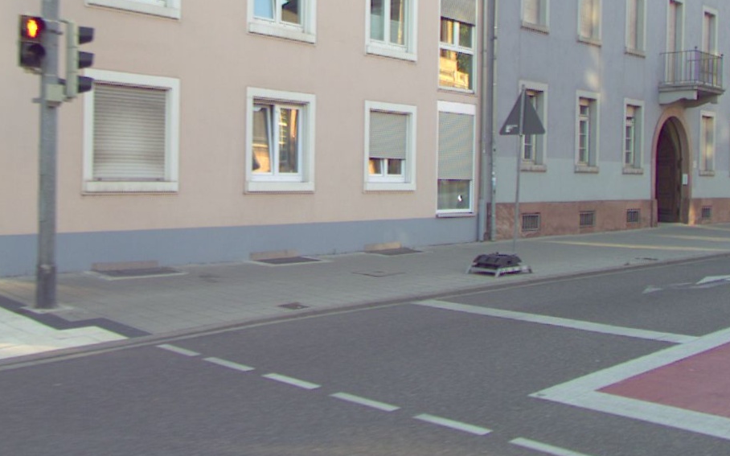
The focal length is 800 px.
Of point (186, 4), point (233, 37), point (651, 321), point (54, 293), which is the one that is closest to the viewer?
point (54, 293)

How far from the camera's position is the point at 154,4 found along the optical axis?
38.0 ft

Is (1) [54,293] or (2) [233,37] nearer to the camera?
(1) [54,293]

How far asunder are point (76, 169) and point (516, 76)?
12409mm

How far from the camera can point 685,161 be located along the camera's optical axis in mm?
28925

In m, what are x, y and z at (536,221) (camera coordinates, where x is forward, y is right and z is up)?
(21.26, 4.14, 0.18)

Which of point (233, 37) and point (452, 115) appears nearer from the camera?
point (233, 37)

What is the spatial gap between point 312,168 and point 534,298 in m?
5.25

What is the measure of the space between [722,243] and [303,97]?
11830 mm

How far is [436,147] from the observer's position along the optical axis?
17742 millimetres

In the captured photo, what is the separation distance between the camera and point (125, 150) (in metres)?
11.5

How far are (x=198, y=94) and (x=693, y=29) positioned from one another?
68.7 ft

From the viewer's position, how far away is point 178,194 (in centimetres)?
1227

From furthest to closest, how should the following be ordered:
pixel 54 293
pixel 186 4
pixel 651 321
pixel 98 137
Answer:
pixel 186 4 → pixel 98 137 → pixel 651 321 → pixel 54 293

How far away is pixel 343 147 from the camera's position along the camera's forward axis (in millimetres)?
15336

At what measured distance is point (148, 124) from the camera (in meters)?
11.8

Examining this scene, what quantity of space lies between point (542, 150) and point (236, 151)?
34.7 feet

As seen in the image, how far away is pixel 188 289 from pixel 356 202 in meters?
6.32

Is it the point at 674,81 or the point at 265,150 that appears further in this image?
the point at 674,81

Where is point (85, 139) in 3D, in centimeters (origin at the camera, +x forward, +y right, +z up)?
(1084, -395, 120)

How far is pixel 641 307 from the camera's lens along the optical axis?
34.4 ft

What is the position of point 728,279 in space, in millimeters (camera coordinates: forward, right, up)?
(13796, 5456, -726)

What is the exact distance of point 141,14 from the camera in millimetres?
11447
